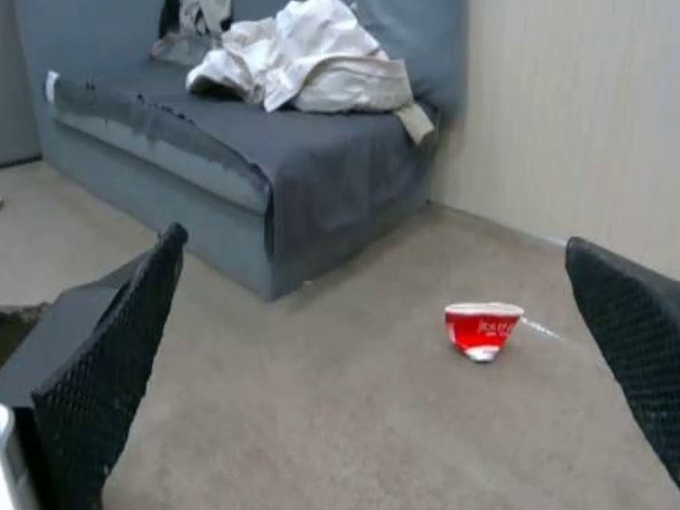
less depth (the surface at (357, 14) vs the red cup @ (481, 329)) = red cup @ (481, 329)
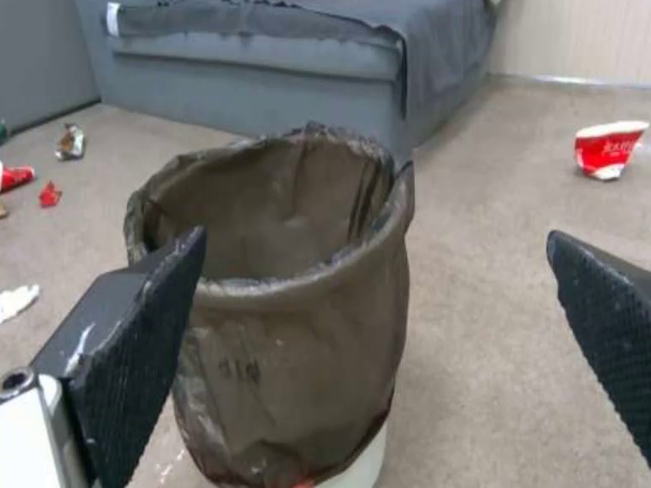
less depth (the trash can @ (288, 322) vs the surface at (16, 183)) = trash can @ (288, 322)
